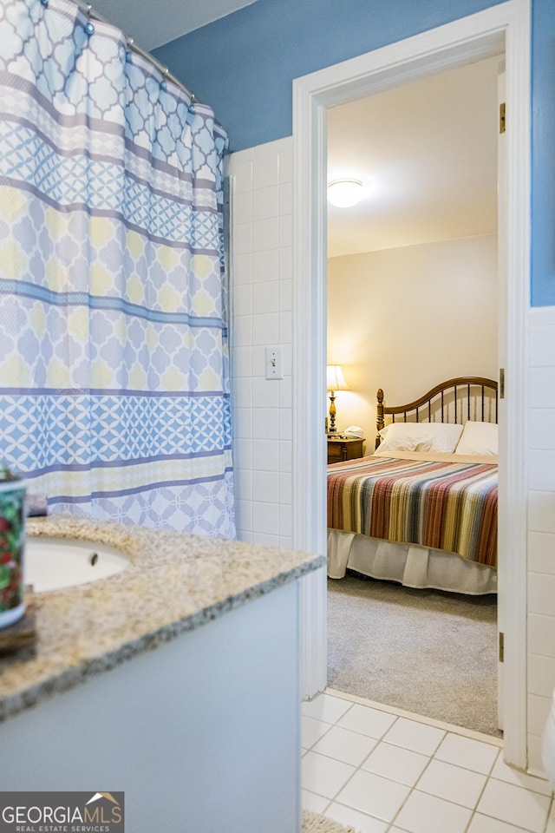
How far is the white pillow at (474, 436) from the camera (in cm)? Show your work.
Edges: (455, 450), (498, 450)
True size ≈ 34.8 cm
Size in pixels = 498 − 455 = 43 px
Focal length ≈ 580 px
Distance from the camera = focal length × true size / size in pixels = 580 × 34.8 / 43 = 469.4 cm
